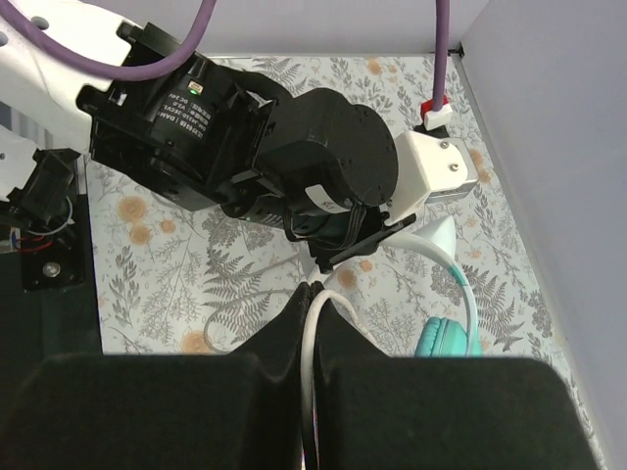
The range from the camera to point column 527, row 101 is 69.8 centimetres.
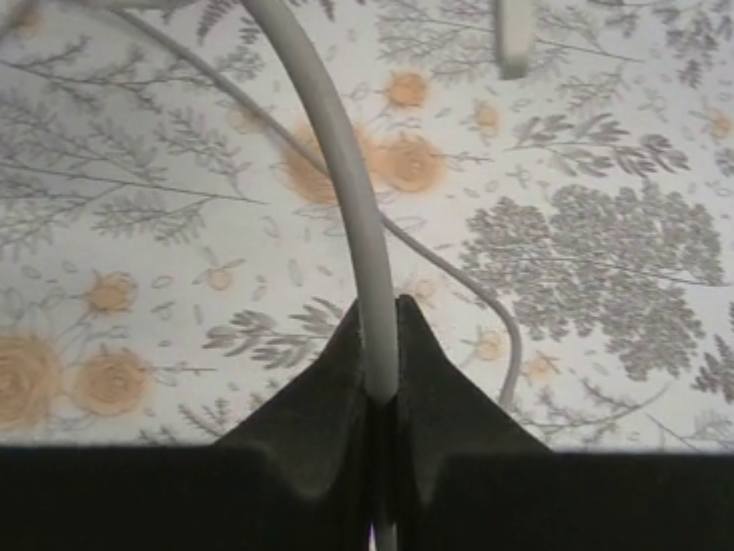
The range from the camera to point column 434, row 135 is 39.8 centimetres.
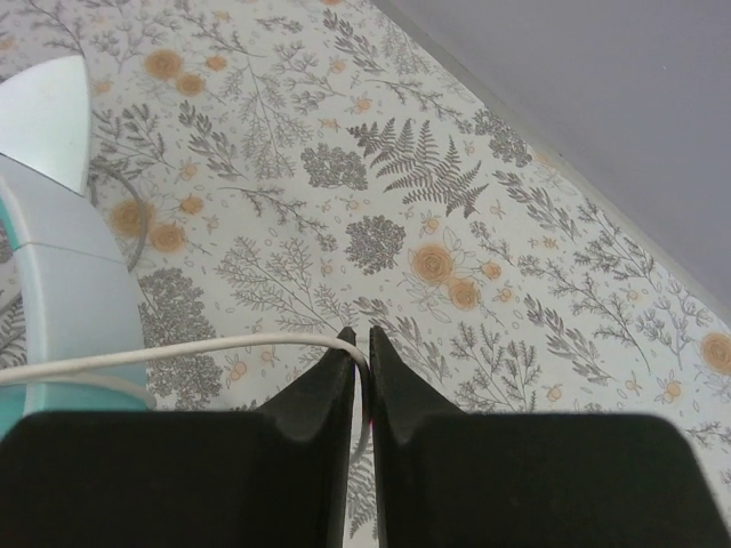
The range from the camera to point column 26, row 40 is 47.4 centimetres.
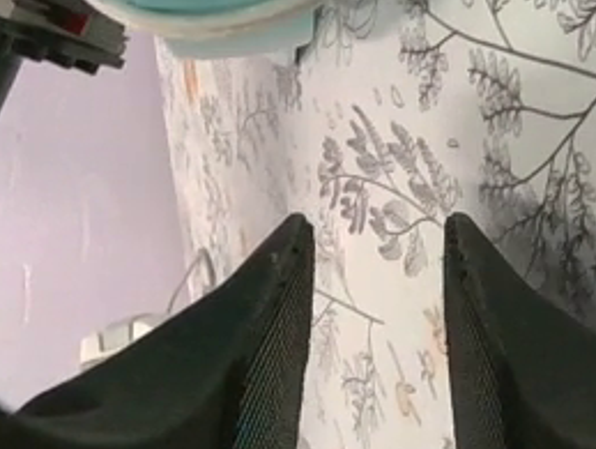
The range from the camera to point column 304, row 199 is 29.6 centimetres.
